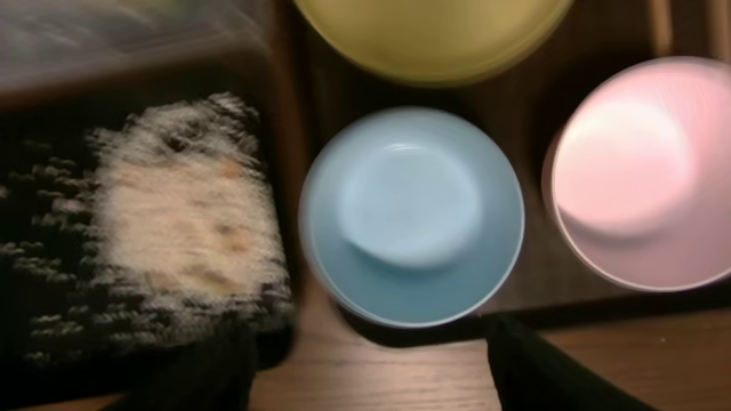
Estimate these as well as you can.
Ignoring sideways offset, the light-blue bowl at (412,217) is ahead of the fingertips along the approach axis by 6 inches.
To bring the tool in line with the light-blue bowl, nudge it right.
